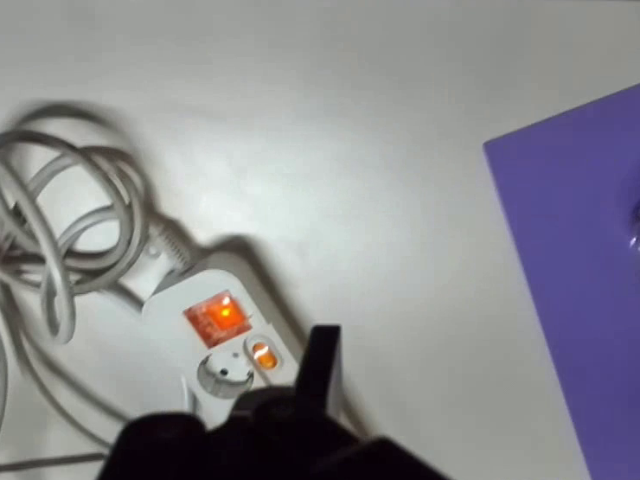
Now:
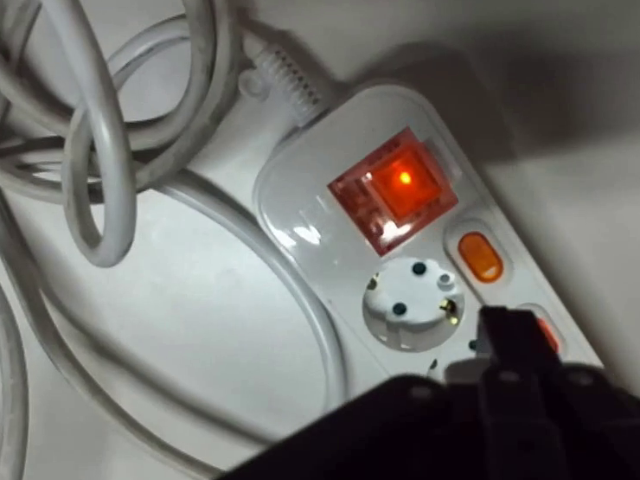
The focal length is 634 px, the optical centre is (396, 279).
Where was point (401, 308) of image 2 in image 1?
[225, 371]
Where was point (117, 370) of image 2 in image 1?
[58, 378]
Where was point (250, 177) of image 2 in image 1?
[149, 287]
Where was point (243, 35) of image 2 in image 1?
[148, 225]
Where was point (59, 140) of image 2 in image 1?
[41, 260]
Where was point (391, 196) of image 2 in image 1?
[216, 320]
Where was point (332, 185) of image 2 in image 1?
[185, 311]
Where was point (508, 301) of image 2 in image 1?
[280, 379]
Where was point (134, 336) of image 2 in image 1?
[72, 362]
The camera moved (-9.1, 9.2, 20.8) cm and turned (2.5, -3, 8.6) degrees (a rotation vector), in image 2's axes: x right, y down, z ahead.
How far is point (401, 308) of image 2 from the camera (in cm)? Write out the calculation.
Same point in image 1: (225, 371)
Lens distortion: small
With the camera's turn undone = (225, 371) rotated by (-2.5, 3, -8.6) degrees = (276, 420)
Disparity in x = 276 - 401 = -125 px
Pixels from centre = 276 - 396 = -120 px
Depth = (focal length * move right - pixels from centre * move ahead) / disparity = (634 * (-9.1) - (-120) * 20.8) / (-125) = (-5769.4 - (-2496)) / (-125) = -3273.4 / (-125) = 26.2 cm
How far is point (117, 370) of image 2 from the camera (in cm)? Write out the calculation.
Same point in image 1: (58, 378)
Lens distortion: small
With the camera's turn undone = (58, 378) rotated by (-2.5, 3, -8.6) degrees = (117, 450)
Disparity in y = 450 - 370 = 80 px
Pixels from centre = 450 - 279 = 171 px
Depth = (focal length * move down - pixels from centre * move ahead) / disparity = (634 * 9.2 - 171 * 20.8) / 80 = (5832.8 - 3556.8) / 80 = 2276 / 80 = 28.4 cm
